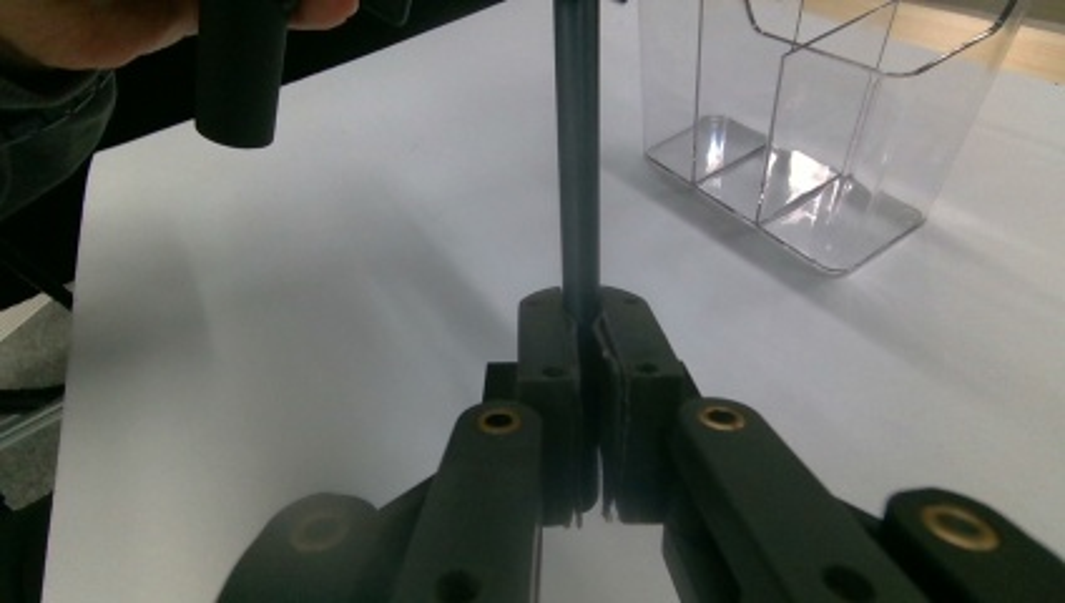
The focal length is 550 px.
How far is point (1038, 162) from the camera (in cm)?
24.4
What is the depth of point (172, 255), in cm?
31.4
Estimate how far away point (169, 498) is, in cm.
20.5
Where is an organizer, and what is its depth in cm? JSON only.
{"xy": [815, 94], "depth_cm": 18.4}
